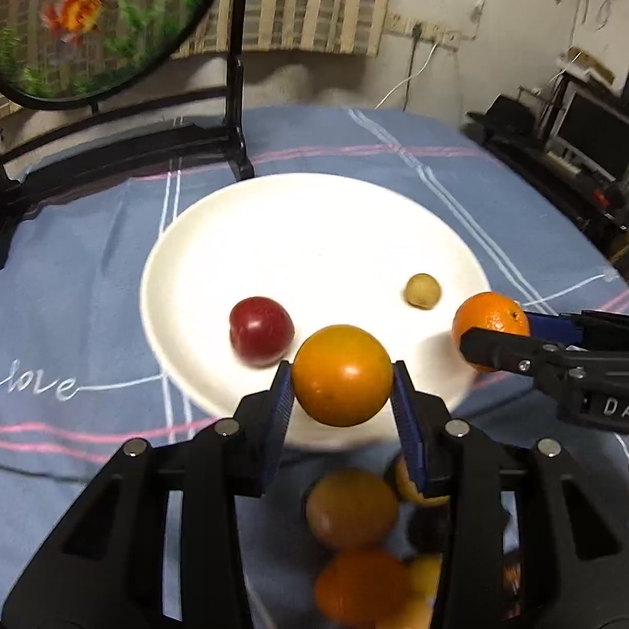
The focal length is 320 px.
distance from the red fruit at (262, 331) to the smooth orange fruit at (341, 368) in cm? Close to 7.7 centimetres.
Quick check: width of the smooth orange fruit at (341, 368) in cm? It measures about 3.6 centimetres.
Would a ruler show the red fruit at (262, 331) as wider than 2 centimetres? Yes.
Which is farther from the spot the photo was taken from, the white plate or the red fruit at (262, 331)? The white plate sits farther back.
